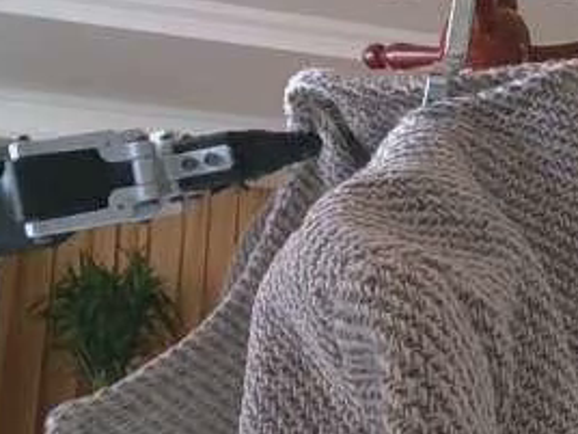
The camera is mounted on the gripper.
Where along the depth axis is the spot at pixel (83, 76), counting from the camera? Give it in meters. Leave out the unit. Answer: 4.25
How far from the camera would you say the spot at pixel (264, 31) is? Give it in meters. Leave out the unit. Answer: 3.71
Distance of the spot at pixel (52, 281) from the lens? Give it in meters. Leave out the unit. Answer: 4.94
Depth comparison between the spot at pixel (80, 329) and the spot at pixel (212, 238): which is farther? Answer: spot at pixel (212, 238)
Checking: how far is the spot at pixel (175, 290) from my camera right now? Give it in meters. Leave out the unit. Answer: 5.06
